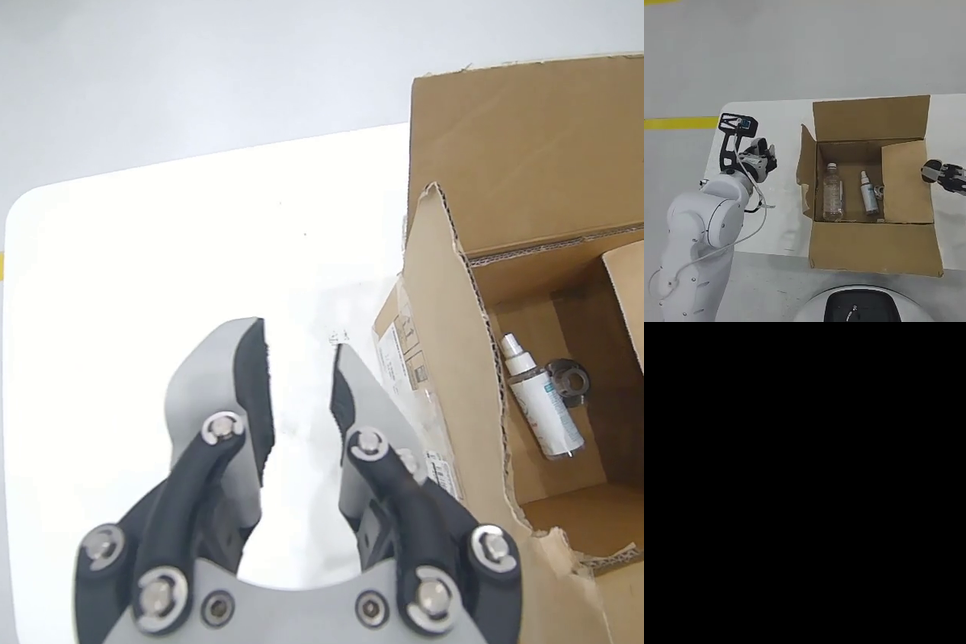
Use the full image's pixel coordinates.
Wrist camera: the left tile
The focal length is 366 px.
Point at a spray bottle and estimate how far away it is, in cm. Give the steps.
Position in the image: (542, 400)
Opposite edges: (505, 334), (568, 456)
Size in the image = √((568 − 505)² + (456 − 334)²) = 137 px
Physical size ≈ 13.9 cm
Depth = focal length × physical size / size in the image = 366 × 13.9 / 137 = 37.1 cm
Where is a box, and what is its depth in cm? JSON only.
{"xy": [588, 137], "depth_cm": 22.1}
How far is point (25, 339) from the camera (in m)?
0.44
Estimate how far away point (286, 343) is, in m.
0.43
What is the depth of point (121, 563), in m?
0.07
